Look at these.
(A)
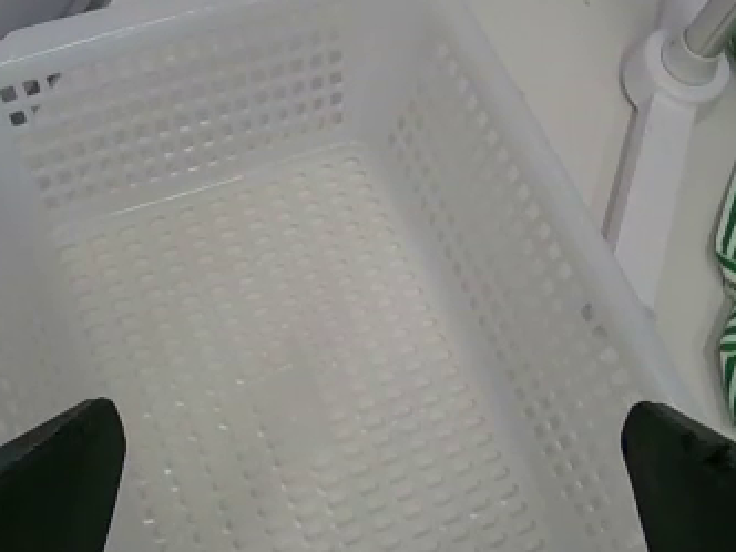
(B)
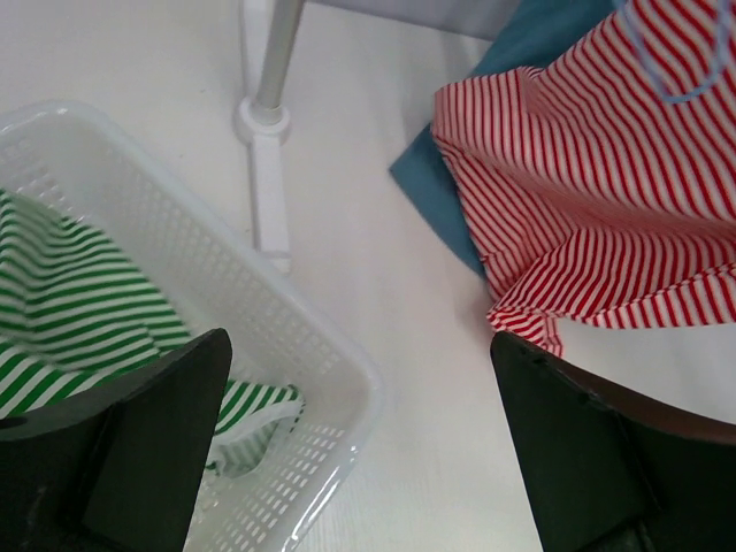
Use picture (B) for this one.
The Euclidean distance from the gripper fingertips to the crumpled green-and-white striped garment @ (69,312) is 10.2 inches.
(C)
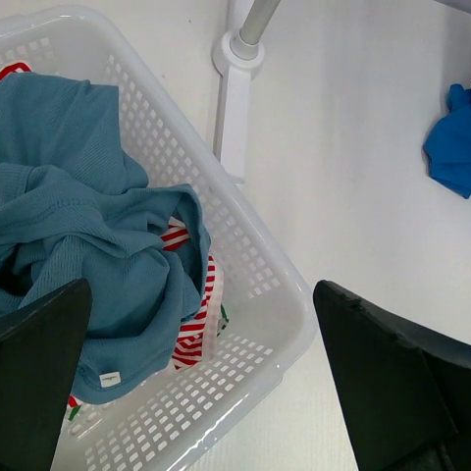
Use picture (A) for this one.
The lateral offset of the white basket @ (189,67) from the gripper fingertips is 3.8 inches to the left.
